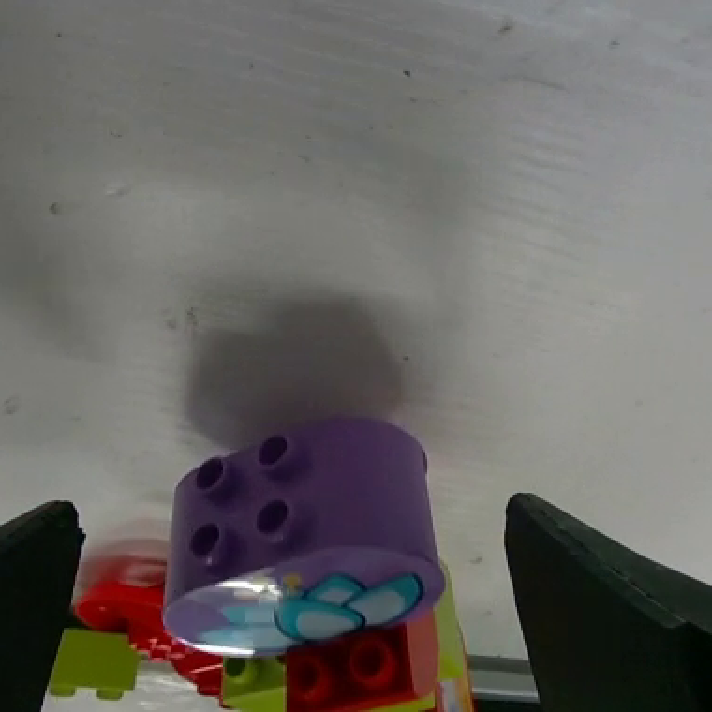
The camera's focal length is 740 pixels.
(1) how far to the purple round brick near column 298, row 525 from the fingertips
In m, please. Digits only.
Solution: 0.006
